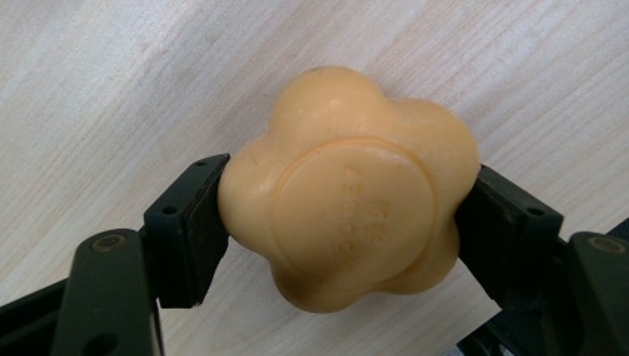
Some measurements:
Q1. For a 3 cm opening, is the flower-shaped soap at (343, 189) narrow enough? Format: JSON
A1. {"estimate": false}

